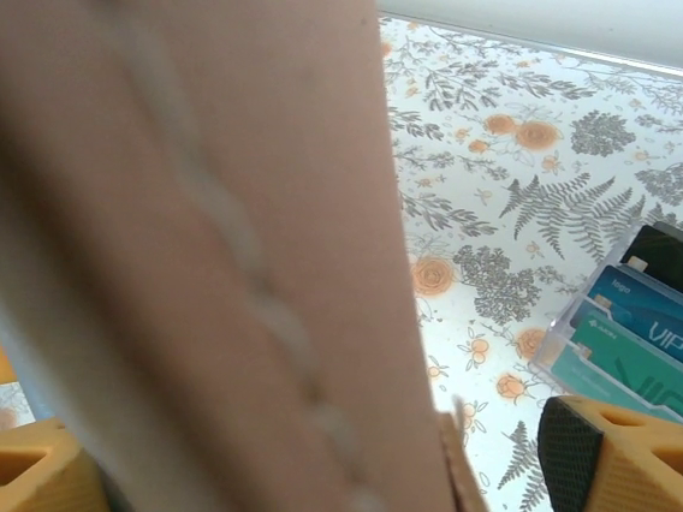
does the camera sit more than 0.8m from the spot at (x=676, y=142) no
